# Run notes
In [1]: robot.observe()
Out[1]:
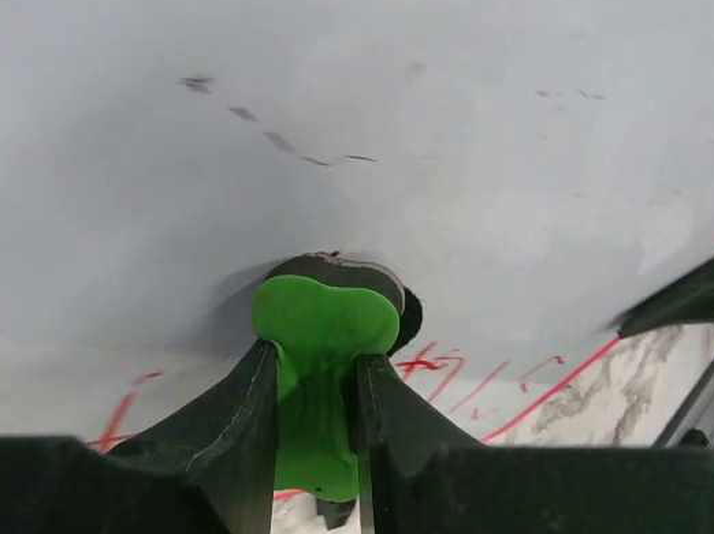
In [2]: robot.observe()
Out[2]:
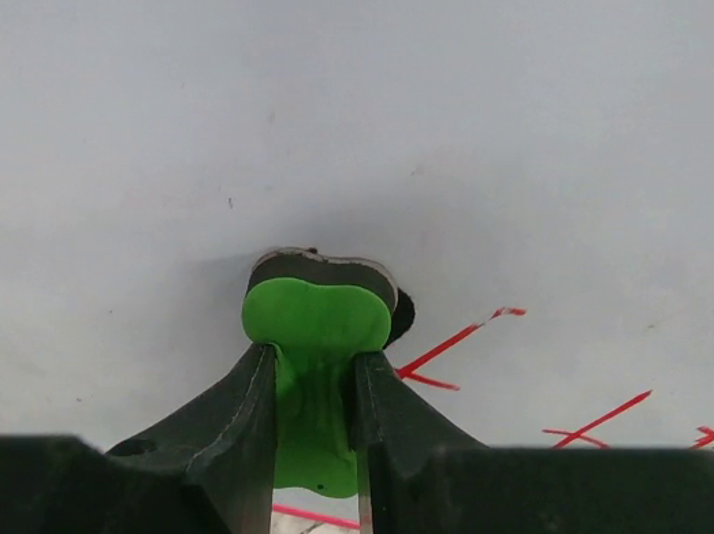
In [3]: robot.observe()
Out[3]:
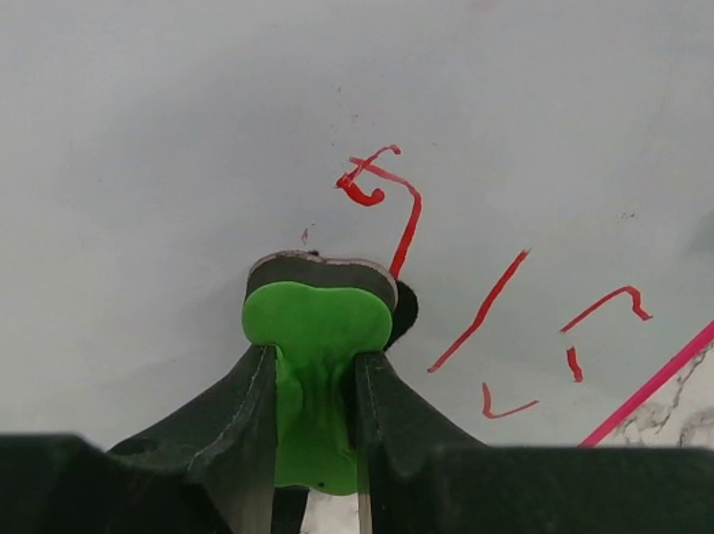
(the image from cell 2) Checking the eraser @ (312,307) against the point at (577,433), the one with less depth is the eraser @ (312,307).
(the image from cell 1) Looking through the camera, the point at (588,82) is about 12.7 centimeters away.
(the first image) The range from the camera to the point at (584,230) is 18.0 centimeters.
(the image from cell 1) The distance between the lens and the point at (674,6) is 12.0 centimeters.
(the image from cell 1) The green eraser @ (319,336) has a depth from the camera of 13.0 centimeters.
